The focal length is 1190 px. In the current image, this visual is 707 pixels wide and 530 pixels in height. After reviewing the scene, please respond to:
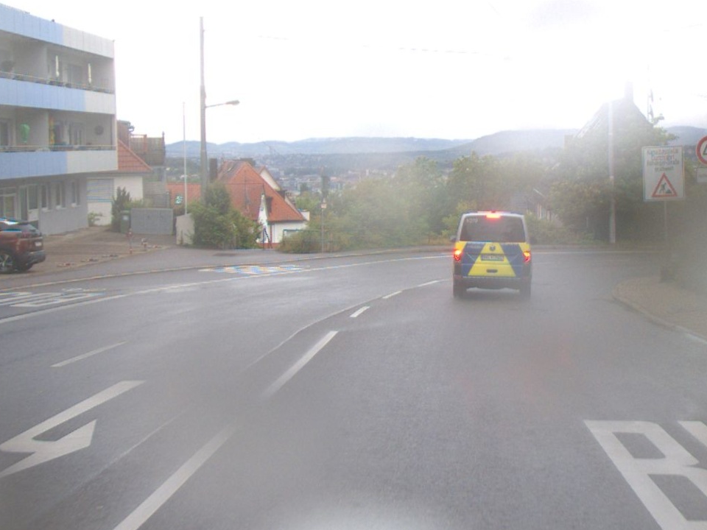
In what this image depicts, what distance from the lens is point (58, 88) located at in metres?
54.3

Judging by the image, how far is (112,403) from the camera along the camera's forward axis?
10.6m

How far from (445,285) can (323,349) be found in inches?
597

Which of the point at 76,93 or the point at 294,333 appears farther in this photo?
the point at 76,93

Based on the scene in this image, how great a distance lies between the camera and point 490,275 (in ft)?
87.6

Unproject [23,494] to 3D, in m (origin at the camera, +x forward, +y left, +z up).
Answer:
(7.07, 1.88, -1.25)

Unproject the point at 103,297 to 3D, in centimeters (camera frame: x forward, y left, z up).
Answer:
(2582, 526, -65)

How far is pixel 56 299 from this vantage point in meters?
25.5

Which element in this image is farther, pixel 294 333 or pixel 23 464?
pixel 294 333

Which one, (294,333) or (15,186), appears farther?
(15,186)

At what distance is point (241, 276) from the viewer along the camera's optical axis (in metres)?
34.4

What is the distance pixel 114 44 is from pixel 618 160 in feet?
94.5

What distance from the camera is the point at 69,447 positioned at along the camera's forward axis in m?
8.51

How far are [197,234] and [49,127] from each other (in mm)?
7790

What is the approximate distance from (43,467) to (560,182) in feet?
204

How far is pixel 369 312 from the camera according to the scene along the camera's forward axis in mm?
21220

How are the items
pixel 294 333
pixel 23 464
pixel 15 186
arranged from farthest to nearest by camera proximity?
pixel 15 186 > pixel 294 333 > pixel 23 464

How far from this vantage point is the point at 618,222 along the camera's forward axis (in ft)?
227

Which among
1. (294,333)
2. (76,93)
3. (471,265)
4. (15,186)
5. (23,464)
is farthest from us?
(76,93)

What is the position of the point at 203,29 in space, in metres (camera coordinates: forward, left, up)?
(54.90, 6.81, 10.28)

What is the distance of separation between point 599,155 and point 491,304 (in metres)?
45.9

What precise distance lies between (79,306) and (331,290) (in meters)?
6.81

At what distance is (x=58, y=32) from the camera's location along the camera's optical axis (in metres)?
54.1
